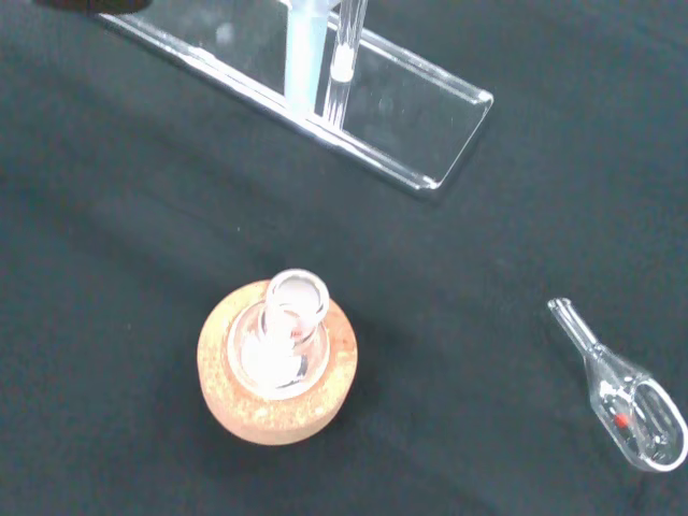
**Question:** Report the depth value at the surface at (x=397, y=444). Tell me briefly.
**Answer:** Looks like 34.1 centimetres.

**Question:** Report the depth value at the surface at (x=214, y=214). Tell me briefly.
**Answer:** Looks like 39.3 centimetres.

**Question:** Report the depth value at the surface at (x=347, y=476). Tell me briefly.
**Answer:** Looks like 32.9 centimetres.

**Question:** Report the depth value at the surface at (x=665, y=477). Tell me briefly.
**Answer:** Looks like 35.4 centimetres.

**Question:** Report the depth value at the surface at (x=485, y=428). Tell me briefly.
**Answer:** Looks like 35.3 centimetres.

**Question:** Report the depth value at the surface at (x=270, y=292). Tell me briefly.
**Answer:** Looks like 28.7 centimetres.

